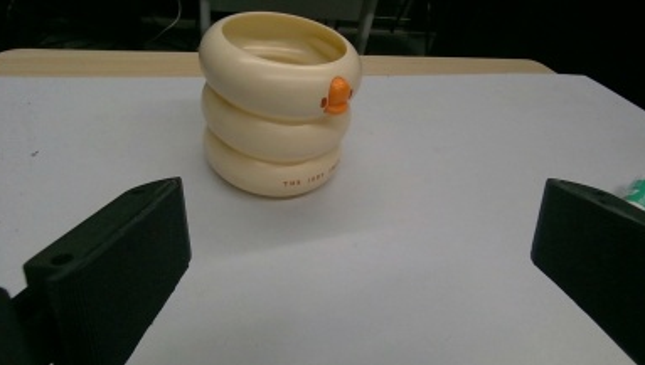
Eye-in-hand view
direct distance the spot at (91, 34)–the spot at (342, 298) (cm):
175.6
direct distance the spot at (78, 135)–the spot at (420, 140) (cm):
29.3
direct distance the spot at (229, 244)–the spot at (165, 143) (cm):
11.1
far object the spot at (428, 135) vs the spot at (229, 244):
spot at (428, 135)
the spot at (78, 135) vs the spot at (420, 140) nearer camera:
spot at (78, 135)
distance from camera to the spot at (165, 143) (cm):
29.2
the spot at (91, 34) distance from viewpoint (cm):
153.0
